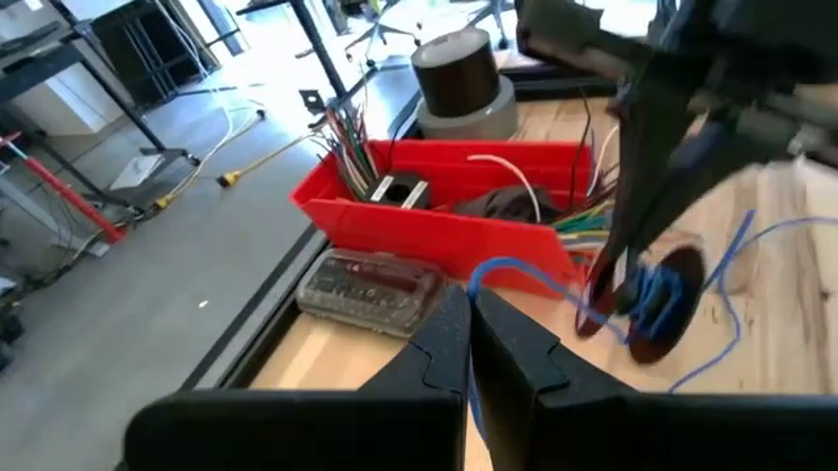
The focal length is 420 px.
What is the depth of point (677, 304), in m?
0.211
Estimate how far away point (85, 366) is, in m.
1.766
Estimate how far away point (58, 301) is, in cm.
221.9
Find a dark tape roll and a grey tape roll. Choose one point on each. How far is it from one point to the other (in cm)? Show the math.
Dark tape roll: pixel (455, 67), depth ~ 51.0 cm
Grey tape roll: pixel (490, 123), depth ~ 54.3 cm
Difference across the image ~ 7.6 cm
Depth difference = 54.3 - 51.0 = 3.3 cm
Total distance = sqrt(difference across the image**2 + depth difference**2) = sqrt(7.6**2 + 3.3**2) = 8.3 cm
